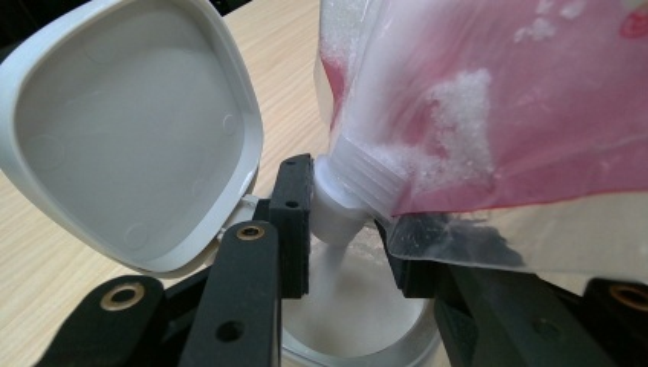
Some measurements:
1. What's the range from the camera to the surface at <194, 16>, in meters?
0.104 meters
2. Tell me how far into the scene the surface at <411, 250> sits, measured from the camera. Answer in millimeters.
79 millimeters
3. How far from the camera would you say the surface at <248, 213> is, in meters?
0.132 meters
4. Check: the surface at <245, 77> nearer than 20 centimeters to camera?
yes
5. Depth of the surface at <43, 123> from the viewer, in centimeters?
7.1 centimeters
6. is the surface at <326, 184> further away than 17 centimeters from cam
no
